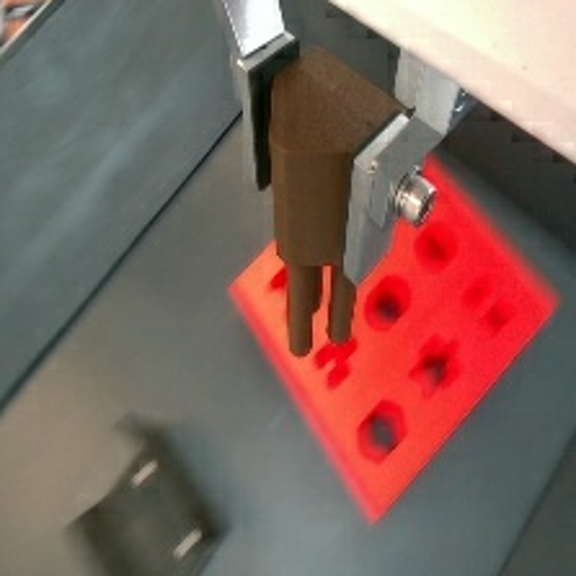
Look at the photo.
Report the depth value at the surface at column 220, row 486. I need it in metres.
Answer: In this image, the depth of the surface at column 220, row 486 is roughly 0.435 m.
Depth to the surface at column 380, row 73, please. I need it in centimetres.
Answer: The surface at column 380, row 73 appears at a camera distance of 50.3 cm.
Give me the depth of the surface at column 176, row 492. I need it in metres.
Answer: The surface at column 176, row 492 has a depth from the camera of 0.385 m.
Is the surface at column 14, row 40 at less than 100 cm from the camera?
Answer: Yes
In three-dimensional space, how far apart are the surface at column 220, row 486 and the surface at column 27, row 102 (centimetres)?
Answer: Measured point to point, the surface at column 220, row 486 and the surface at column 27, row 102 are 40.1 cm apart.
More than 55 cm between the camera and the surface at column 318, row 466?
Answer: No
